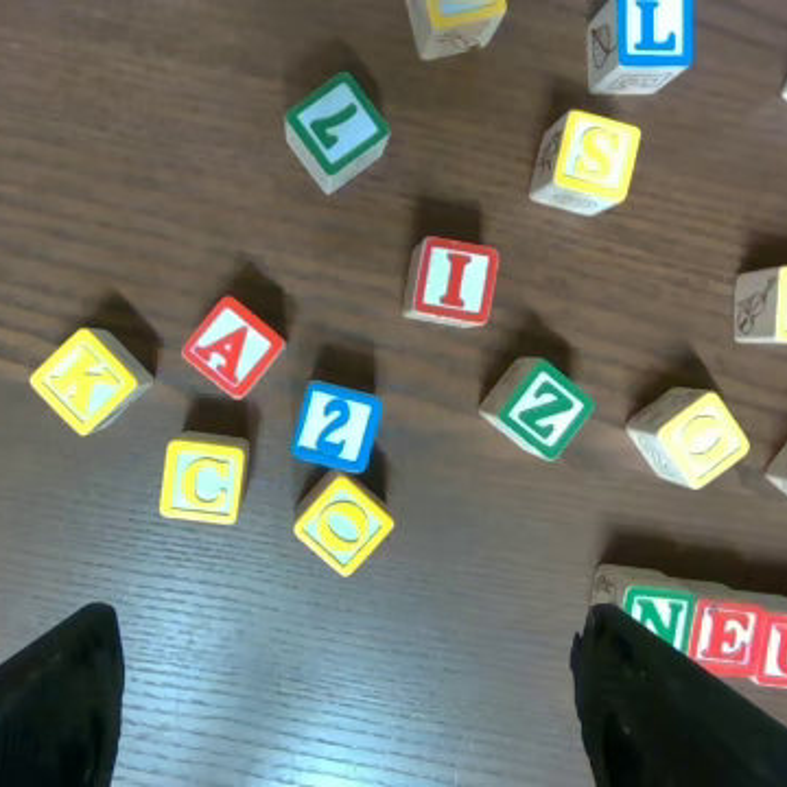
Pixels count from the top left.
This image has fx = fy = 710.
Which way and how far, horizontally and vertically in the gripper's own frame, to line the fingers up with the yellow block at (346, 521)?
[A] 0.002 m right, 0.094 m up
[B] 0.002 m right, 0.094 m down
[B] 0.002 m right, 0.094 m down
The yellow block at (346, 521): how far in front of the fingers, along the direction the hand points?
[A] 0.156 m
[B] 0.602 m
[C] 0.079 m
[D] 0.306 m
[A] 0.156 m
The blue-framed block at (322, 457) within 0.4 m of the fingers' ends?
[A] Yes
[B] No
[A] Yes
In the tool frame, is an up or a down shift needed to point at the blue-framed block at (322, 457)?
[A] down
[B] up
[A] down
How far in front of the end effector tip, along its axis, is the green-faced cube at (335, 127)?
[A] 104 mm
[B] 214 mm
[B] 214 mm
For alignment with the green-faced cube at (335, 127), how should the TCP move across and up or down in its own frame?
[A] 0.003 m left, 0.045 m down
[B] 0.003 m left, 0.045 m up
[B] 0.003 m left, 0.045 m up
